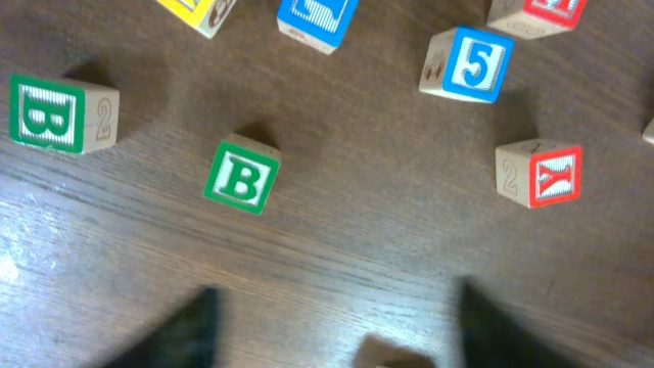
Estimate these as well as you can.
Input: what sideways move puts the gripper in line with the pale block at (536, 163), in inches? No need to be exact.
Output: Just about 4 in right.
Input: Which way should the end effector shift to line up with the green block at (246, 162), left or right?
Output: The green block at (246, 162)? left.
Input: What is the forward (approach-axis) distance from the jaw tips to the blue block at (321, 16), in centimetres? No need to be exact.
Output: 9 cm in the pointing direction.
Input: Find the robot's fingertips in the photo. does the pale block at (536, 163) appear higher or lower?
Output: In the photo, the pale block at (536, 163) appears higher than the robot's fingertips.
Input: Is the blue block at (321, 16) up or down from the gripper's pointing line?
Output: Go up.
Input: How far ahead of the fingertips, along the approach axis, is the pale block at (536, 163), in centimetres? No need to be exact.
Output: Estimated 9 cm.
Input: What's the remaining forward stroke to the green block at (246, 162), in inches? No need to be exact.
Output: I'd say 3 in.
